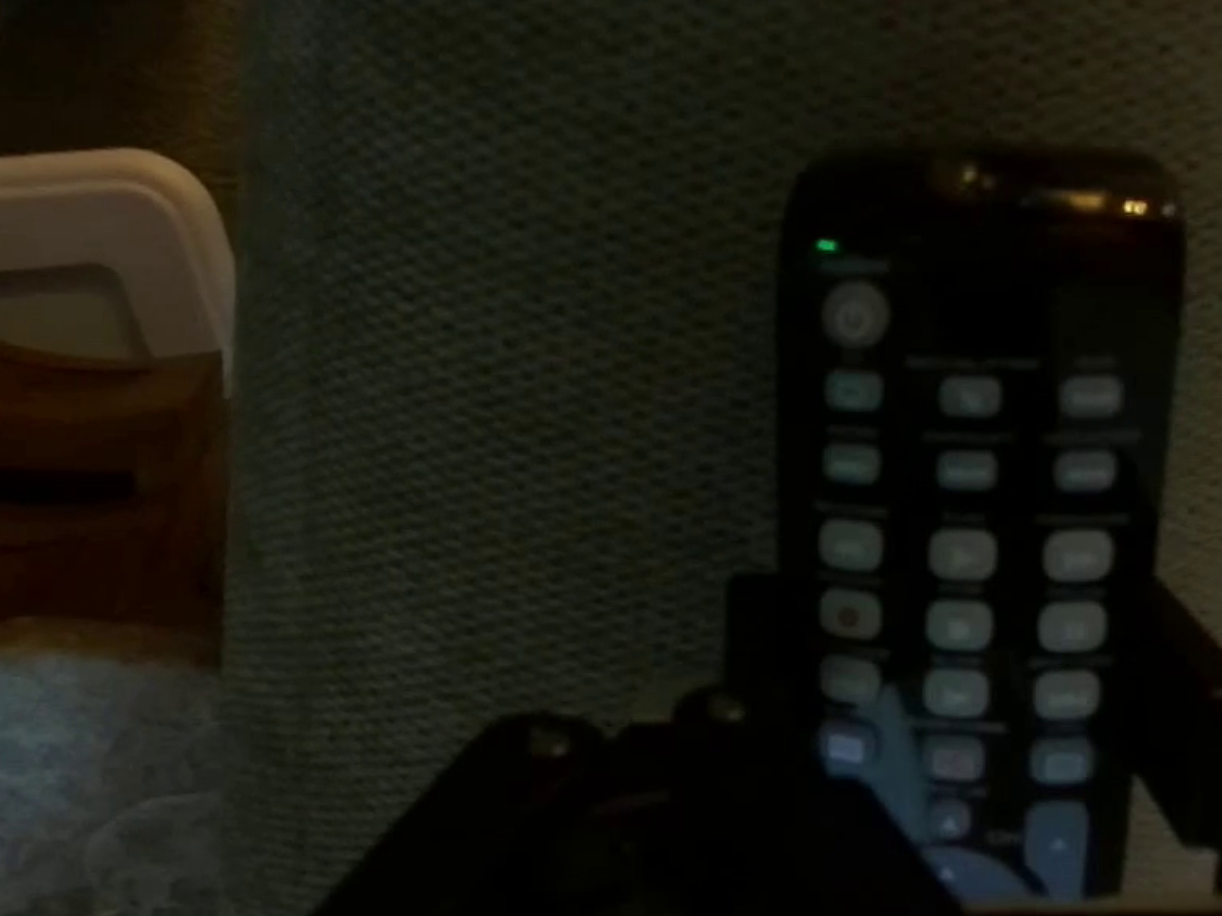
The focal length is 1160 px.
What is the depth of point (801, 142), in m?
0.170
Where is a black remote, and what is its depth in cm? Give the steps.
Position in the image: (981, 264)
Edges: (780, 522), (1155, 529)
Apparent size = √((1155 - 780)² + (529 - 522)²) = 375 px
Physical size ≈ 4.8 cm
Depth = focal length · physical size / apparent size = 1160 · 4.8 / 375 = 14.8 cm
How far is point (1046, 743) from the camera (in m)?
0.154
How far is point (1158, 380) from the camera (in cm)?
14.4
